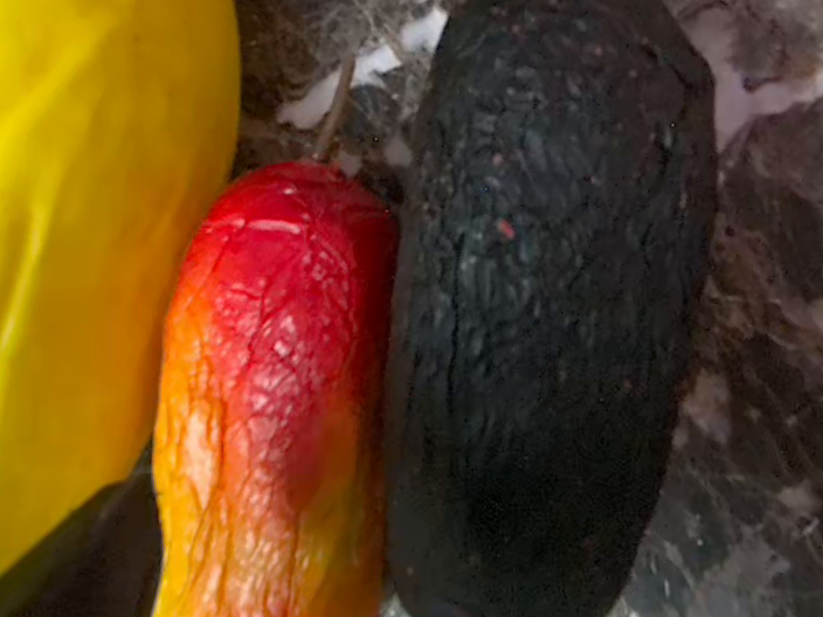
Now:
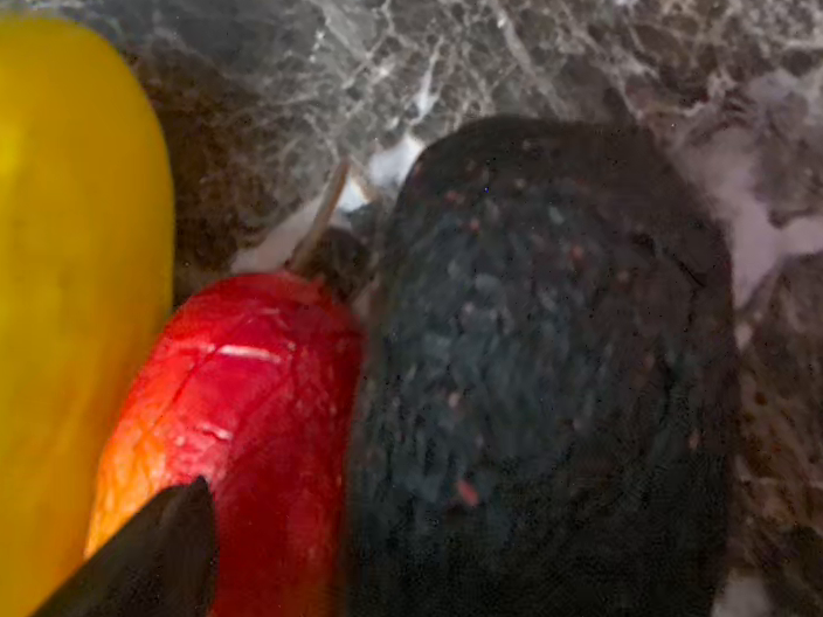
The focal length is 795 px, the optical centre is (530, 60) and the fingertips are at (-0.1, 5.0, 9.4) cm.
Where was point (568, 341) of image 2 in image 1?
[589, 117]
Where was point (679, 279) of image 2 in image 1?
[676, 83]
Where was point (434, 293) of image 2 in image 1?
[481, 83]
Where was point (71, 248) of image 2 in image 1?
[175, 67]
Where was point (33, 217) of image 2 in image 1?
[147, 36]
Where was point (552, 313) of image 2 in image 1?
[577, 96]
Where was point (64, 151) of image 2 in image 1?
out of view
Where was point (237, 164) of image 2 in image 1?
[284, 29]
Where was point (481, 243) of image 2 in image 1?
[520, 44]
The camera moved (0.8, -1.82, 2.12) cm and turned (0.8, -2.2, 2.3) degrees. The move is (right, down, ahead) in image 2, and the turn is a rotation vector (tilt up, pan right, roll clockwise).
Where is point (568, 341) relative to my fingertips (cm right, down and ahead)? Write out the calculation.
Match in image 1: (589, 117)
Lens distortion: small
With the camera's turn undone = (589, 117) rotated by (-0.8, 2.2, -2.3) degrees = (622, 125)
Parallax in y = 125 − 341 = -216 px
Pixels from centre = 125 − 60 = 65 px
Depth = (focal length × move down − pixels from centre × move ahead) ÷ parallax = (795 × (-1.82) − 65 × 2.12) ÷ (-216) = (-1446.9 − 137.8) ÷ (-216) = -1584.7 ÷ (-216) = 7.3 cm
Right of the camera ≈ 0.4 cm
Down from the camera ≈ 2.4 cm
From the fingertips = (right, down, depth) − fingertips = (0.4, 2.4, 7.3) − (-0.1, 5.0, 9.4) = (0.5, -2.6, -2.1) cm
Between the fingers? no
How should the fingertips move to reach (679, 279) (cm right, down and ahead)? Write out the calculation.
Match in image 1: (676, 83)
Lens distortion: small
With the camera's turn undone = (676, 83) rotated by (-0.8, 2.2, -2.3) degrees = (709, 88)
Parallax in y = 88 − 279 = -191 px
Pixels from centre = 88 − 60 = 28 px
Depth = (focal length × move down − pixels from centre × move ahead) ÷ parallax = (795 × (-1.82) − 28 × 2.12) ÷ (-191) = (-1446.9 − 59.36) ÷ (-191) = -1506.26 ÷ (-191) = 7.9 cm
Right of the camera ≈ 1.5 cm
Down from the camera ≈ 2.0 cm
From the fingertips = (right, down, depth) − fingertips = (1.5, 2.0, 7.9) − (-0.1, 5.0, 9.4) = (1.6, -3.0, -1.5) cm
Between the fingers? no
